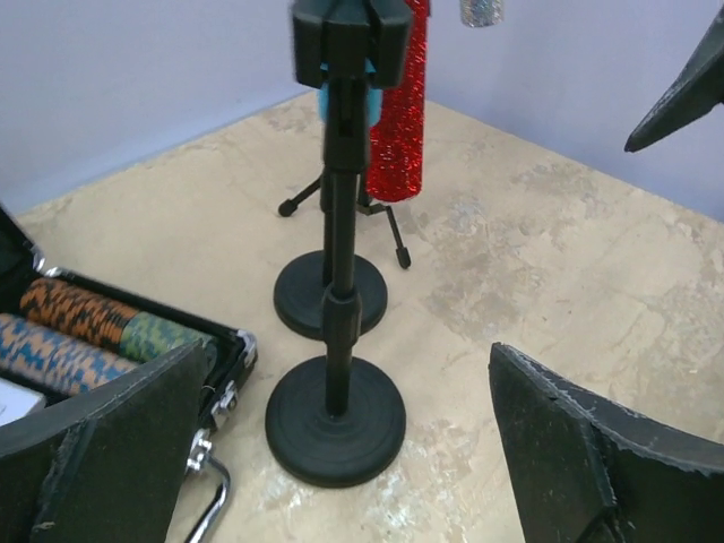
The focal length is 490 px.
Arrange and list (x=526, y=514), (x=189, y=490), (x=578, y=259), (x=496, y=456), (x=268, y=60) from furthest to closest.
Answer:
(x=268, y=60) → (x=578, y=259) → (x=496, y=456) → (x=189, y=490) → (x=526, y=514)

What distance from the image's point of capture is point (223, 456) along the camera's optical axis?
0.358 m

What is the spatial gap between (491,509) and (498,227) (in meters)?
0.330

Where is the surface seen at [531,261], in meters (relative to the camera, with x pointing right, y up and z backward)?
(0.188, 0.011, -0.535)

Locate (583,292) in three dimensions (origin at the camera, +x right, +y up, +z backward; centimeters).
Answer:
(23.4, -2.2, -50.7)

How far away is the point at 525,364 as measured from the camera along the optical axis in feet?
0.389

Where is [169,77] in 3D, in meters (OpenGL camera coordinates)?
(-0.254, 0.256, -0.645)

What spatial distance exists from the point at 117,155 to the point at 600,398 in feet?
2.203

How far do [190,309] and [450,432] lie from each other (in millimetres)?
259

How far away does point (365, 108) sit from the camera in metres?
0.193

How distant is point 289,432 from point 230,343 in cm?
8.7

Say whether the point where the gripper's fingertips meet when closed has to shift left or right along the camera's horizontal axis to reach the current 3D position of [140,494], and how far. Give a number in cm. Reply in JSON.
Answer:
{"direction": "left", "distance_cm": 4.3}

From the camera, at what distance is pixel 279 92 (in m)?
0.794

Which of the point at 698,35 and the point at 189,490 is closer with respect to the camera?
the point at 189,490

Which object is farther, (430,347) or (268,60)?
(268,60)

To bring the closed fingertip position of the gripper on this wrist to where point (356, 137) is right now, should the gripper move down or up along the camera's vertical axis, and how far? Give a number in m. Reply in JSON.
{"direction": "up", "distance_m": 0.080}

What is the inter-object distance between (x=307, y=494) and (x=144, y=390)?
0.270m

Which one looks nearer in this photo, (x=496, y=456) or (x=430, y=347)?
(x=496, y=456)

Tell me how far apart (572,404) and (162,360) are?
0.097 meters

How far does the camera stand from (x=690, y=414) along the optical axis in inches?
16.05

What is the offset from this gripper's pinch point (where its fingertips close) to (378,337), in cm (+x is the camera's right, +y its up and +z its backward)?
(2.0, -3.5, -29.8)

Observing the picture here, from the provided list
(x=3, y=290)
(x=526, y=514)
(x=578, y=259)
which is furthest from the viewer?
(x=578, y=259)

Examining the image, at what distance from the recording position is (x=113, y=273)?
0.485 m

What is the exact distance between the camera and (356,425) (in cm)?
36.6

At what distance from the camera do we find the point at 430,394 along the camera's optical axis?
40.7 centimetres

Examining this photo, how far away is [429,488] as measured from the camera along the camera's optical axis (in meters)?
0.350

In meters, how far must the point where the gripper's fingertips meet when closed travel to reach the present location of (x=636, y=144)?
0.228
